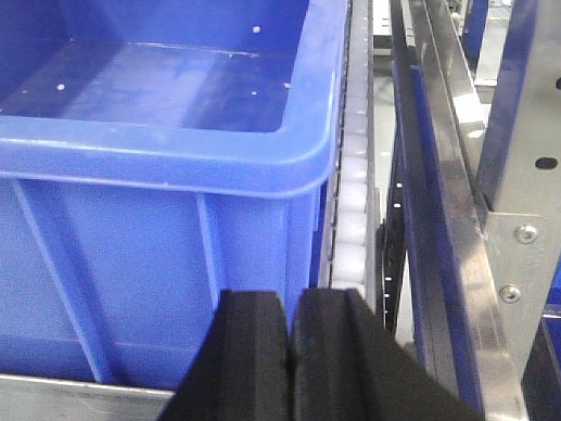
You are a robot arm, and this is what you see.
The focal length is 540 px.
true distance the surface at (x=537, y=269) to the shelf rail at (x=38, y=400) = 0.311 m
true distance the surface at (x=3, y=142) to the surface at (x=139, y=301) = 0.092 m
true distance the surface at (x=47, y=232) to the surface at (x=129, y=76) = 0.405 m
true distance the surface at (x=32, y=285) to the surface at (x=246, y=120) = 0.303 m
